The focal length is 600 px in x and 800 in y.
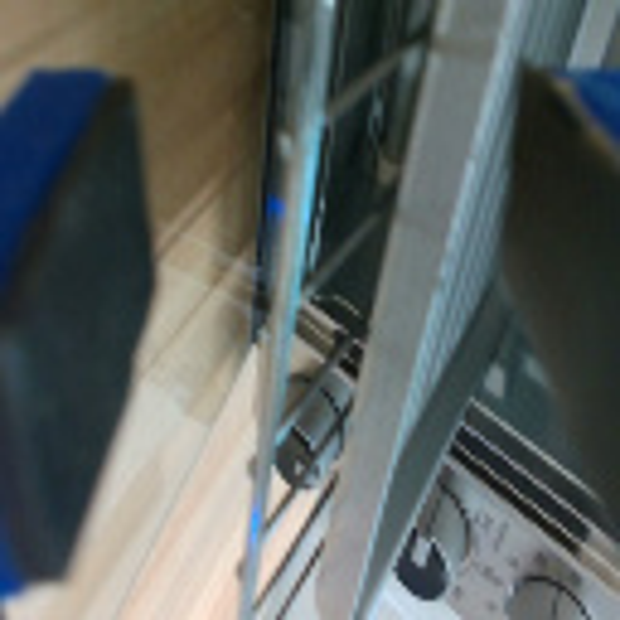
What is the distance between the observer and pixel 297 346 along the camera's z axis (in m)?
0.288

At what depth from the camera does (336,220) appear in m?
0.314

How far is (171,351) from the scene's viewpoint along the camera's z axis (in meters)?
0.263

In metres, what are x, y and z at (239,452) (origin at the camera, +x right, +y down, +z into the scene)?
(-0.049, 0.074, 0.411)

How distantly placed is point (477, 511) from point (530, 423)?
38mm

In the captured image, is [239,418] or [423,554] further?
[239,418]

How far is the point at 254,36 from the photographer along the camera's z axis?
23.0cm

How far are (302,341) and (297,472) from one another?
0.152ft

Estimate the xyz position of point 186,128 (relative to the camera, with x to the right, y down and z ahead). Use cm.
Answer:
(-4.4, -4.7, 21.1)

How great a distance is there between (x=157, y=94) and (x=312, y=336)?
0.122m

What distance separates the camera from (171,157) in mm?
210

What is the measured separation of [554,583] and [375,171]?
0.581 feet

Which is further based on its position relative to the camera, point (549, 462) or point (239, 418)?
point (239, 418)

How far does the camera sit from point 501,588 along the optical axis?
278 mm

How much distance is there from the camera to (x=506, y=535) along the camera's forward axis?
0.268m

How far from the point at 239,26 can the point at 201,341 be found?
4.53 inches

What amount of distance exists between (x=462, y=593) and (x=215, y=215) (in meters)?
0.179

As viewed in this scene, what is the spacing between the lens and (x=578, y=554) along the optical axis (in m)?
0.252

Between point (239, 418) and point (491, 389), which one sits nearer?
point (491, 389)

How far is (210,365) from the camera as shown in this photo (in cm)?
30.9

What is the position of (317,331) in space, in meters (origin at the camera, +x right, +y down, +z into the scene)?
(0.003, 0.008, 0.282)
